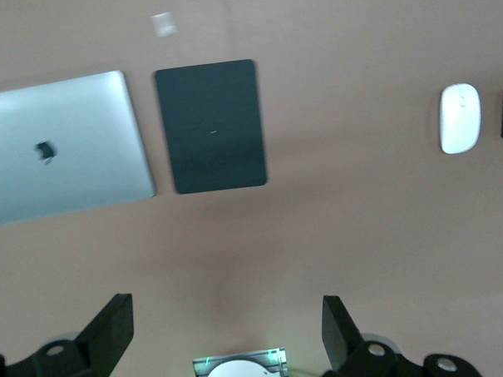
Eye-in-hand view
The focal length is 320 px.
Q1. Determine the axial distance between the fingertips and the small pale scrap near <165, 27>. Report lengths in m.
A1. approx. 0.341 m

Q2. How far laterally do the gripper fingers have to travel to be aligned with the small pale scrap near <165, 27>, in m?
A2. 0.115 m to the left

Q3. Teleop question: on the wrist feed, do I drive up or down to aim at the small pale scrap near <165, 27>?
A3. up

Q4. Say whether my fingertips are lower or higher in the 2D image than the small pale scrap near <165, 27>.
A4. lower

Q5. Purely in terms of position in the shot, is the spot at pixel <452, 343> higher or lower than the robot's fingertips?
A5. lower

